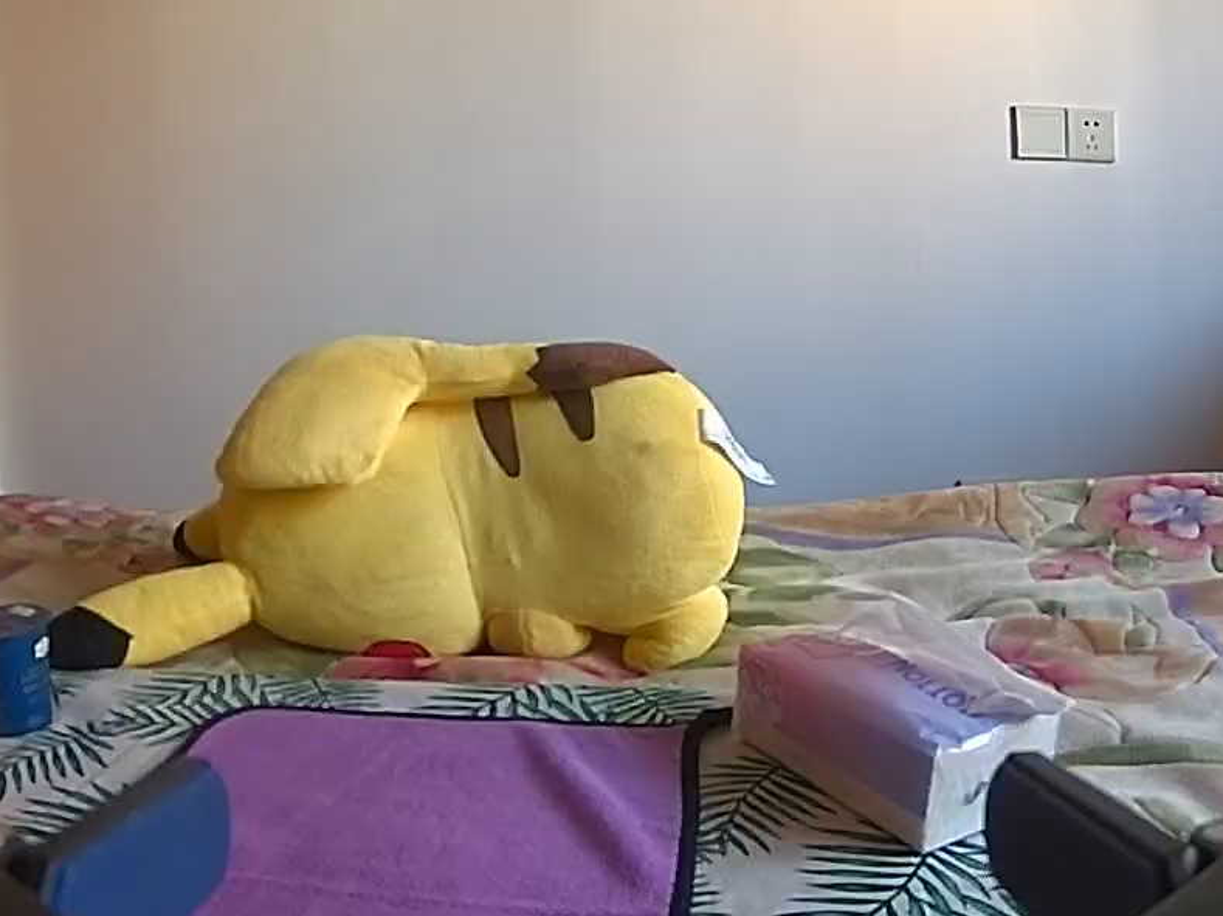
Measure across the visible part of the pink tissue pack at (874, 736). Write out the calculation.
Actual size ≈ 10.0 cm
Edge pixels: (837, 799), (943, 624)
Size in pixels = √((943 − 837)² + (799 − 624)²) = 205 px
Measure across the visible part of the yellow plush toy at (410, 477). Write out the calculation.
Actual size ≈ 21.2 cm
Edge pixels: (409, 641), (411, 340)
Size in pixels = √((411 − 409)² + (641 − 340)²) = 301 px
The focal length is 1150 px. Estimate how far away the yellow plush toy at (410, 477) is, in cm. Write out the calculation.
Depth = focal length × actual size ÷ size in pixels = 1150 × 21.2 ÷ 301 = 81.0 cm
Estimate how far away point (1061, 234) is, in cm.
165.2
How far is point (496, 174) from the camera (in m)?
1.738
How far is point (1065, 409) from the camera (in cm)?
171.6
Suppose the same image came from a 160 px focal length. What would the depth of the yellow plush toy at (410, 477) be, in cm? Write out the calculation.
Depth = focal length × actual size ÷ size in pixels = 160 × 21.2 ÷ 301 = 11.3 cm
